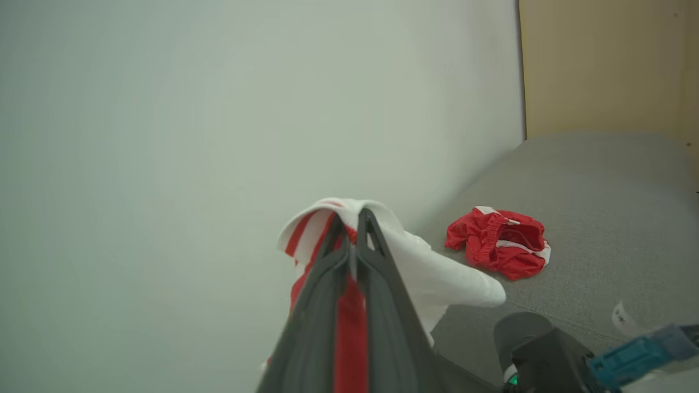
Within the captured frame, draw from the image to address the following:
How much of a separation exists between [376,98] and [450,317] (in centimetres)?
58.5

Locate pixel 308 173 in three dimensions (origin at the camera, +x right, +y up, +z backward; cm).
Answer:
(-10.2, 8.5, -63.0)

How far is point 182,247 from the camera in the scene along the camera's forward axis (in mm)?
479

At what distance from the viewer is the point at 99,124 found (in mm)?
384

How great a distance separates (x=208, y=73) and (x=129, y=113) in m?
0.149

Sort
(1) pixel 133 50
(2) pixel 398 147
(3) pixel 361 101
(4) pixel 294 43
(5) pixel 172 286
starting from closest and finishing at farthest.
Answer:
(1) pixel 133 50 → (5) pixel 172 286 → (4) pixel 294 43 → (3) pixel 361 101 → (2) pixel 398 147

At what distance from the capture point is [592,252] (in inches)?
18.77

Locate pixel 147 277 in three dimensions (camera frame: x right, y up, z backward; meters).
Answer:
(-0.359, -0.120, -0.447)

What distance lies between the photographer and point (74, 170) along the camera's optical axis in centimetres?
37.2

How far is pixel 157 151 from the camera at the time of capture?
1.436ft

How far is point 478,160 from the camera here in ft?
3.781

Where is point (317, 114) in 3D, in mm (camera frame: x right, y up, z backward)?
(-80, 225, -623)

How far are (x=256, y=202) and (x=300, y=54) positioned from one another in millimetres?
343

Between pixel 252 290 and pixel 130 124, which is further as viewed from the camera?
pixel 252 290

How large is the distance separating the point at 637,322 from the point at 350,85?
2.339 ft

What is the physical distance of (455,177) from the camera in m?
1.045

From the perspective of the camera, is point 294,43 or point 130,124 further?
point 294,43

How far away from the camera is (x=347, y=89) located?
0.666 metres

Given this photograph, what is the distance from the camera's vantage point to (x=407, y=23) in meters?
0.755

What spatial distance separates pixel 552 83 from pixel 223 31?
130.3 centimetres

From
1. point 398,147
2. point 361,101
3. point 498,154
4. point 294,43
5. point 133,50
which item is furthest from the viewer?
point 498,154

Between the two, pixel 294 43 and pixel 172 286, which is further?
pixel 294 43

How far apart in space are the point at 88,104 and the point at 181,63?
15.5 cm
